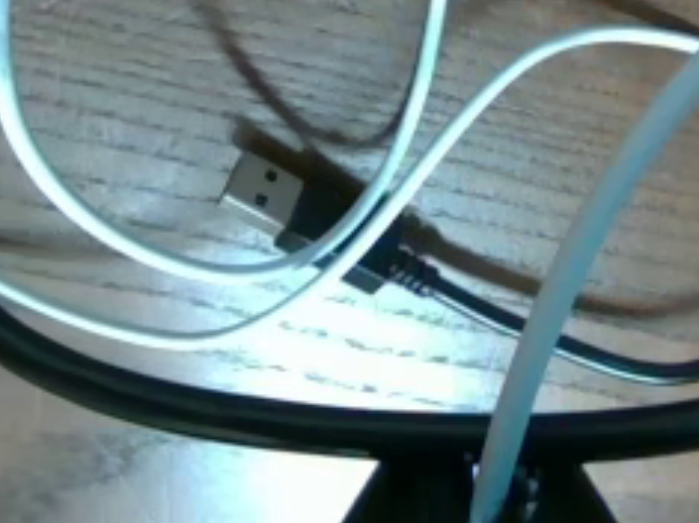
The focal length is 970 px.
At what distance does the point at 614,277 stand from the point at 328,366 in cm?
6.1

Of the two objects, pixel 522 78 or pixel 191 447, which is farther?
pixel 191 447

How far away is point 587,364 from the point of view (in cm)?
19.9

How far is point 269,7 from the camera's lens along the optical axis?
0.556ft

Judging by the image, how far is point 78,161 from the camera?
0.18 metres

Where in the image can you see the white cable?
[599, 227]

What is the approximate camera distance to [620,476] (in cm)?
21.5

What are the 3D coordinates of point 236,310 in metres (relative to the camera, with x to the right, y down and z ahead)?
(-0.021, 0.009, 0.197)

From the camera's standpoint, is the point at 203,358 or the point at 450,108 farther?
the point at 203,358

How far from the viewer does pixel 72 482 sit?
0.22 metres

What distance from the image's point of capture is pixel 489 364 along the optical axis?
0.662ft

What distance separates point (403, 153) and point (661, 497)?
0.10 m

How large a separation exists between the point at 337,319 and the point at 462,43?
61 millimetres

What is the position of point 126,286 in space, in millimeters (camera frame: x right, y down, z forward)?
(-42, 4, 195)

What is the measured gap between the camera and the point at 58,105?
0.18 metres

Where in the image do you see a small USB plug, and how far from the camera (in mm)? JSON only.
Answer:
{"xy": [254, 185], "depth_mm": 181}

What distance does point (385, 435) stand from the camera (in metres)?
0.09

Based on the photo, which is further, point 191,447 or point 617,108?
point 191,447

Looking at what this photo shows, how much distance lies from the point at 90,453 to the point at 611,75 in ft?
0.43
